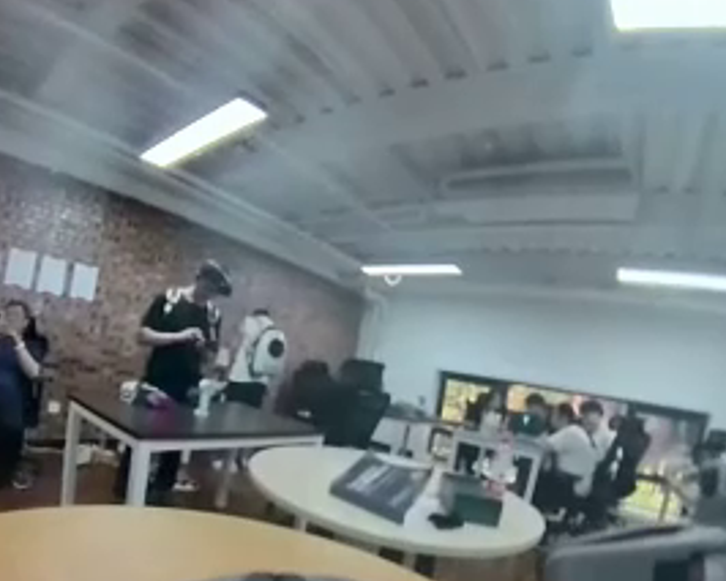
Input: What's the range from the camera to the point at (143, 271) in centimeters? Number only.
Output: 318
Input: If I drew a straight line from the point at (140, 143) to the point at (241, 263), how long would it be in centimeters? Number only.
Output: 153
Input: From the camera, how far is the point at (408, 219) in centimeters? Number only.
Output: 428
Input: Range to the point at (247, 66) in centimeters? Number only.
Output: 238
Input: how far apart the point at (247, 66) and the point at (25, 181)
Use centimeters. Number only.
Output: 175
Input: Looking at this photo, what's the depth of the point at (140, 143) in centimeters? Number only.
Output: 314
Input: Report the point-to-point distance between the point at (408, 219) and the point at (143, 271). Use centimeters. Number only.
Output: 257
